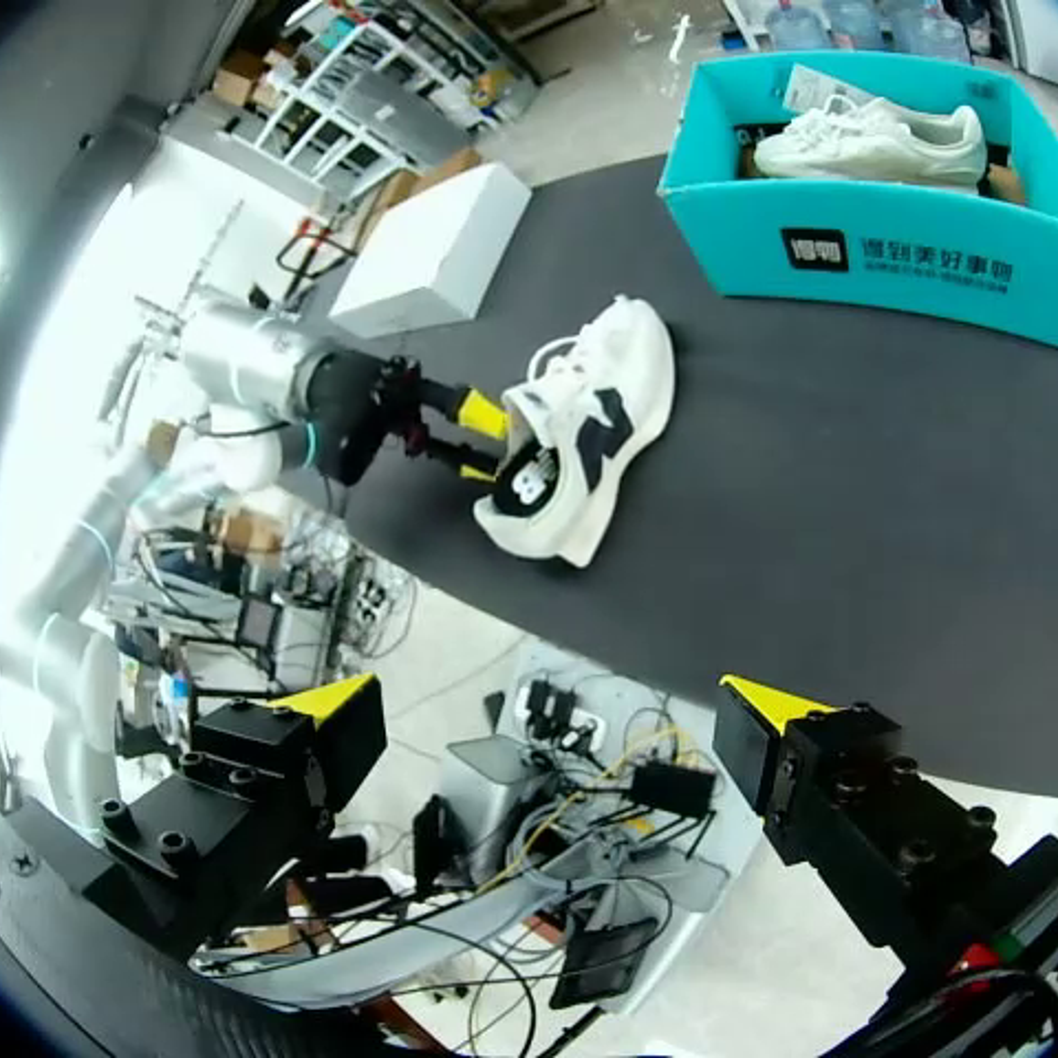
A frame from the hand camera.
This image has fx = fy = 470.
1. Which edge of the image, left or right, should be trimmed inward to remove the white shoebox at [424, 270] while keeping the shoe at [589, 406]?
[a] left [b] right
a
2. If a photographer sorted just the white shoebox at [424, 270] and the shoe into near and far layers, would the shoe go in the background or the foreground?
[a] the background [b] the foreground
b
3. Turn the image a quarter turn anticlockwise: which of the teal shoebox at [810, 243] or the shoe is then nearer the right-hand edge?
[a] the shoe [b] the teal shoebox
a
4. Suppose wrapping paper unrolled sideways across the frame reached the shoe first and the teal shoebox at [810, 243] second. Which edge, right or left, did it start at?
[a] left [b] right
a
5. To centre the teal shoebox at [810, 243] in a zoomed-in view, which direction should the image itself be dragged, left or right?
[a] left [b] right
a
